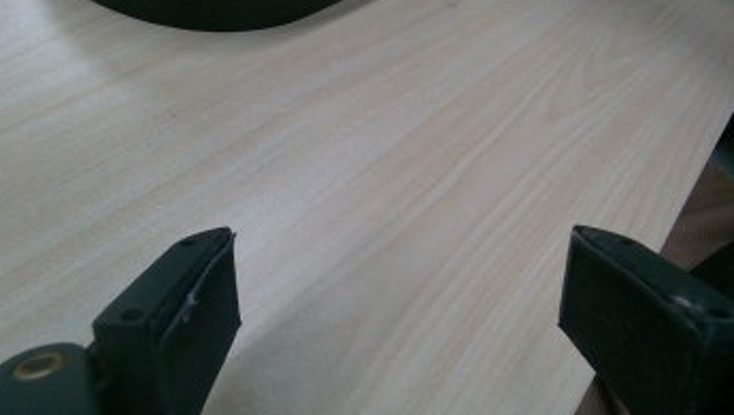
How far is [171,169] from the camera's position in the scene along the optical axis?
153mm

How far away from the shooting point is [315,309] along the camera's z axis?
14.2 centimetres

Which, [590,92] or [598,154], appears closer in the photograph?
[598,154]

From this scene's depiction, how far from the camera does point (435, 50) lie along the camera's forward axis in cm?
22.5

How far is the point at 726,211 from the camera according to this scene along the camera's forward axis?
30.8 cm

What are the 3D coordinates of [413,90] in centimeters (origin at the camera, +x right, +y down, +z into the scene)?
(2.0, -5.1, 20.6)

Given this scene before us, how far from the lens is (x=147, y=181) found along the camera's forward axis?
149mm

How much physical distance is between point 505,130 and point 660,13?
19.0 centimetres

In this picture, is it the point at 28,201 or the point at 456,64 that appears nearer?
the point at 28,201

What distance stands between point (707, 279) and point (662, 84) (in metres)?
0.114

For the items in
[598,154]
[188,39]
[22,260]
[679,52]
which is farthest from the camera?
[679,52]

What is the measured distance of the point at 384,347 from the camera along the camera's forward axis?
14.1 cm

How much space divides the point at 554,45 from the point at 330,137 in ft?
0.495

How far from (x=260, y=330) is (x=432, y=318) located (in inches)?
2.19

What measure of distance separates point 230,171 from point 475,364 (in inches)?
4.09

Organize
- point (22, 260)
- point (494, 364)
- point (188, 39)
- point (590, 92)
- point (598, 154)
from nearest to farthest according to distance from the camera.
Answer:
point (22, 260)
point (494, 364)
point (188, 39)
point (598, 154)
point (590, 92)

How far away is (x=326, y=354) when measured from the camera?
13.5cm

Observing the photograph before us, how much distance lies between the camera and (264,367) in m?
0.129

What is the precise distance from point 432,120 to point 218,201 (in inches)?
3.83

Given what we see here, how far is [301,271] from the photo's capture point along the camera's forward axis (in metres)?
0.147

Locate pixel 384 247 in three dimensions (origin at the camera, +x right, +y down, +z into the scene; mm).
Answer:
(6, 14, 160)

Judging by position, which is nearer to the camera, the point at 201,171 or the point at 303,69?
the point at 201,171

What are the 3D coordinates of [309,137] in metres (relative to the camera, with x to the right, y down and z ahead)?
(-0.022, -0.026, 0.176)
